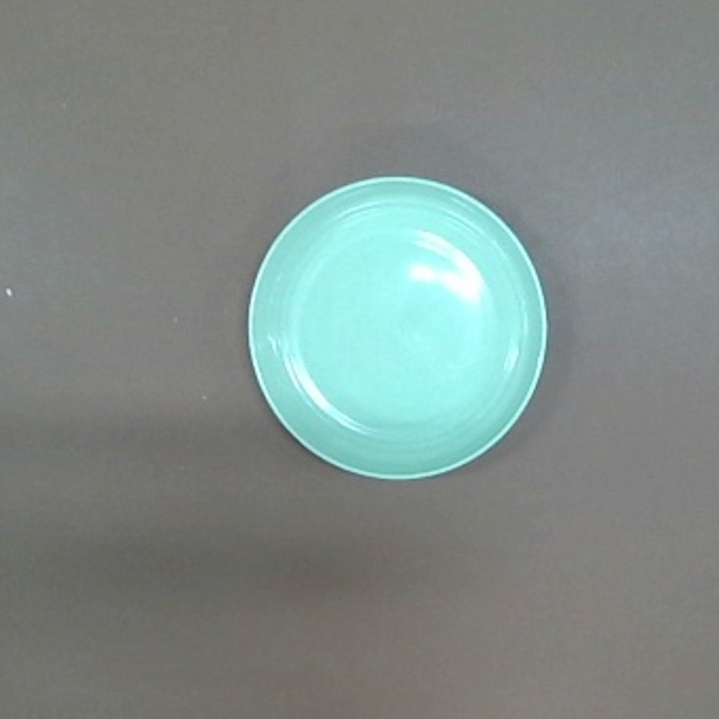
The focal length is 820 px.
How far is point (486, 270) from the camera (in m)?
0.548
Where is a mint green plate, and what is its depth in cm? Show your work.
Position in the image: (395, 319)
Opposite edges: (397, 178), (397, 477)
Size in pixels = 477 − 178 = 299 px
Real size ≈ 19.7 cm
Depth = focal length × real size / size in pixels = 820 × 19.7 / 299 = 54.0 cm
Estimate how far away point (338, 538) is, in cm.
59.3
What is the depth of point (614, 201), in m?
0.543
